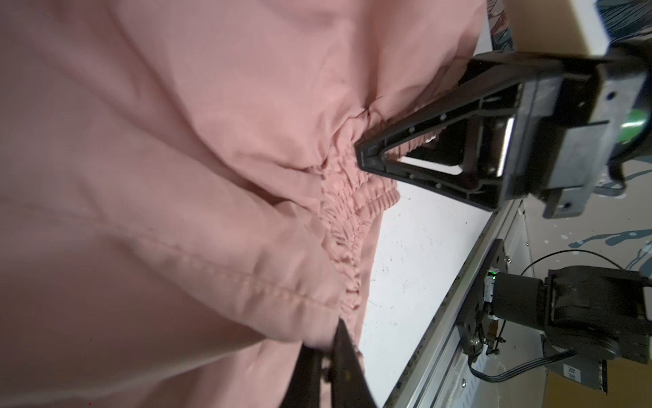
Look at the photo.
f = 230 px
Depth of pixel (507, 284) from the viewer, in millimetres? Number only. 324
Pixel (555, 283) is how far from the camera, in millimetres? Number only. 286
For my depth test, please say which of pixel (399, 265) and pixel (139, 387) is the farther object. pixel (399, 265)
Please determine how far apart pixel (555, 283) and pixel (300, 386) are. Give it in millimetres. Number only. 375
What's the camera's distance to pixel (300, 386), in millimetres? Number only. 62
